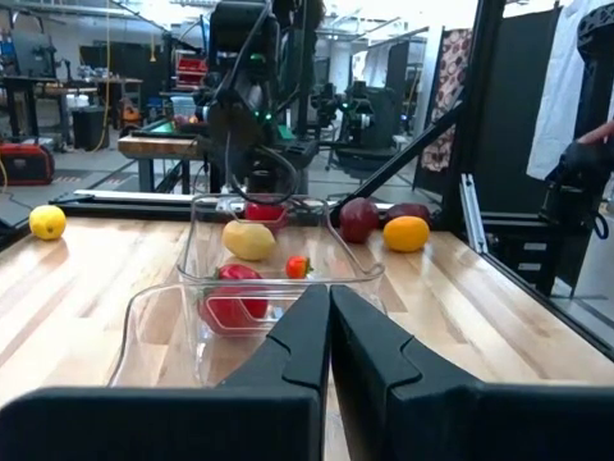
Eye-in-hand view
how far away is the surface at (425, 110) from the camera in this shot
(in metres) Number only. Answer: 3.75
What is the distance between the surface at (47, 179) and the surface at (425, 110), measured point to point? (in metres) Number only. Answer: 3.42
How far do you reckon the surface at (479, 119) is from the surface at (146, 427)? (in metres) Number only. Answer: 0.81
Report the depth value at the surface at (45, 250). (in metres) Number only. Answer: 0.58
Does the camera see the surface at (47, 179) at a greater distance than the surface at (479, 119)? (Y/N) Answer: Y.
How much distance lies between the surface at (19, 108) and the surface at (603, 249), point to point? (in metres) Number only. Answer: 5.28
